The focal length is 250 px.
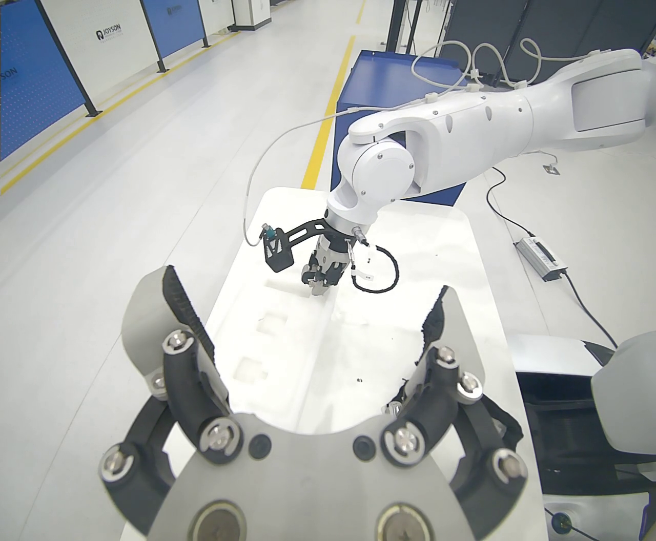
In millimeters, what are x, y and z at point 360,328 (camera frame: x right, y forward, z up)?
(92, 488, -106)

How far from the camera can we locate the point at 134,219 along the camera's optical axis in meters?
1.54

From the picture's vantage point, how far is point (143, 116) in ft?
7.99

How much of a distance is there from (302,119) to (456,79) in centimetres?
184.3

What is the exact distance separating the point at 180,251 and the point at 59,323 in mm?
671

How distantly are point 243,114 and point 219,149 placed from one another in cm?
68.7

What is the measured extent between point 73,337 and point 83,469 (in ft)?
1.91

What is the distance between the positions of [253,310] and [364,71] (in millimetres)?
894

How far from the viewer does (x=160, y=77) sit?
3175 millimetres

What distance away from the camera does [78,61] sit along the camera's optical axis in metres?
2.19

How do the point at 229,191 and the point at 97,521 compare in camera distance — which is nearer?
the point at 97,521

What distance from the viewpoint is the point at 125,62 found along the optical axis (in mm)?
2719

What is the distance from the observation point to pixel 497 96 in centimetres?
26.3

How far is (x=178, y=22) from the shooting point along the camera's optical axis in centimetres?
326.3

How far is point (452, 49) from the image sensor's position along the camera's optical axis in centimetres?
297.8

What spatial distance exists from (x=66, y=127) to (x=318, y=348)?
3.63 m

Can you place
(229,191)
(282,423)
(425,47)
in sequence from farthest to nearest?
(425,47) > (229,191) > (282,423)

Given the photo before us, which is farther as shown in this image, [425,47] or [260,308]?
[425,47]

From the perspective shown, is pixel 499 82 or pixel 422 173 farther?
pixel 499 82

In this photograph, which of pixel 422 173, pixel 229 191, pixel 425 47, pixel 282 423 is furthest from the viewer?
pixel 425 47

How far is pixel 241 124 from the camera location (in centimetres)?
228.7

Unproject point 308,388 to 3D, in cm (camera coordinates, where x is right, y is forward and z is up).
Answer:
(-0.9, 42.0, -19.5)

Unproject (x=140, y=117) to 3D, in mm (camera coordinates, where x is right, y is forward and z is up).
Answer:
(-1808, 2421, 1647)
